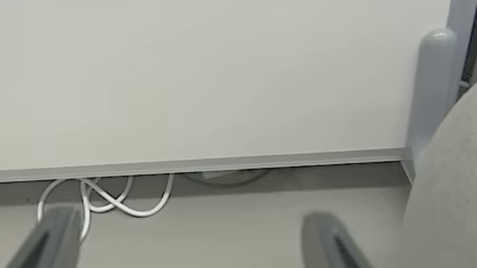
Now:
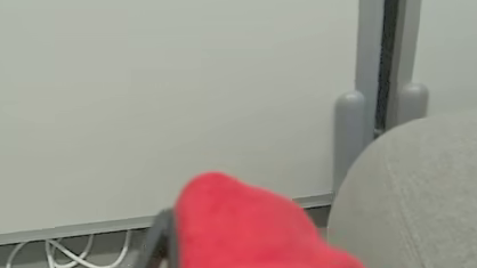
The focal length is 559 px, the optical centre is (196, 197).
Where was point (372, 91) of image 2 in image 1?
[465, 30]
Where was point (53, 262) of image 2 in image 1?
[88, 204]
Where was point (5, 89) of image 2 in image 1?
[47, 2]
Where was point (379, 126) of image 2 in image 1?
[467, 71]
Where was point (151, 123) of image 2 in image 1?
[207, 52]
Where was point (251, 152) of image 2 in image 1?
[317, 93]
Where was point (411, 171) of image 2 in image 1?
out of view
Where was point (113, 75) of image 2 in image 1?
out of view
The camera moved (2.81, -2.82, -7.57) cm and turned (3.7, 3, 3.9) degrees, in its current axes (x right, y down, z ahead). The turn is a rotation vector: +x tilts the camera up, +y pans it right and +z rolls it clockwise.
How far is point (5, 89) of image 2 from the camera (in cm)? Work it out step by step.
In image 1: (47, 2)
Lens distortion: small
With the camera's turn undone = (47, 2) rotated by (-3.7, -3, -3.9) degrees = (7, 50)
Shift in y = 50 - 89 = -39 px
Pixels from centre = 50 - 197 = -147 px
Depth = (focal length * move down - pixels from centre * move ahead) / shift = (559 * (-2.82) - (-147) * (-7.57)) / (-39) = (-1576.38 - 1112.79) / (-39) = -2689.17 / (-39) = 69.0 cm
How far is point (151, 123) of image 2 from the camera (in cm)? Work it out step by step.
In image 1: (207, 52)
Lens distortion: small
With the camera's turn undone = (207, 52) rotated by (-3.7, -3, -3.9) degrees = (169, 90)
Shift in y = 90 - 123 = -33 px
Pixels from centre = 90 - 197 = -107 px
Depth = (focal length * move down - pixels from centre * move ahead) / shift = (559 * (-2.82) - (-107) * (-7.57)) / (-33) = (-1576.38 - 809.99) / (-33) = -2386.37 / (-33) = 72.3 cm
